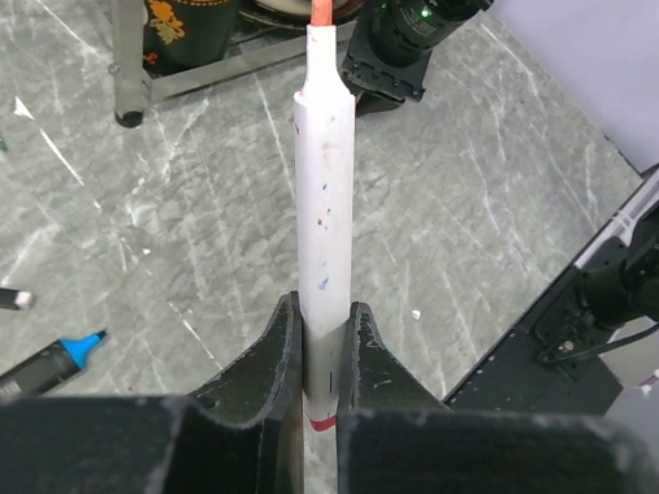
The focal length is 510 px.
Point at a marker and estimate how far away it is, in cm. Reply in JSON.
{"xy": [63, 359], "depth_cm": 34.6}
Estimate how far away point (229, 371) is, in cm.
9.1
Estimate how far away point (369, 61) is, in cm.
45.1
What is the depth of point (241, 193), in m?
0.464
